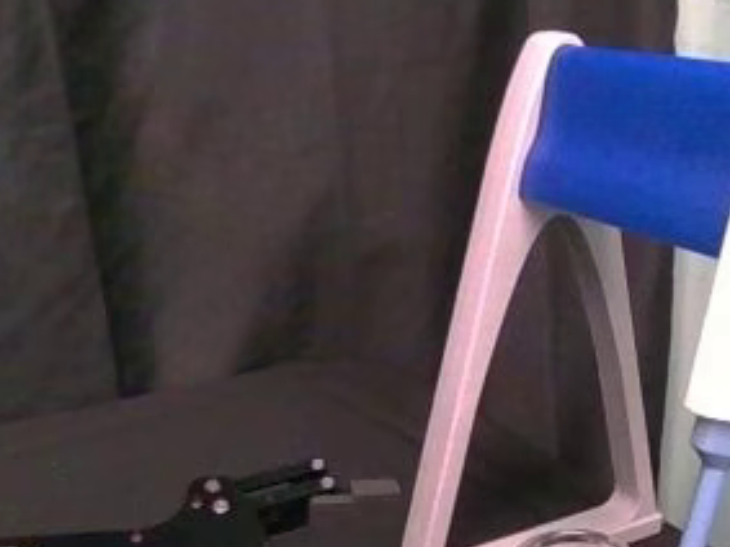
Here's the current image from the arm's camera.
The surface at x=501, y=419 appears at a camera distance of 0.916m.
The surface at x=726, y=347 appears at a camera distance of 0.307m.
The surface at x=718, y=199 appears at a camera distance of 0.354m.
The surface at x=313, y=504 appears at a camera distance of 0.378m.
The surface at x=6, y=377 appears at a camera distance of 0.717m.
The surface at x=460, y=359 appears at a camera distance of 0.473m.
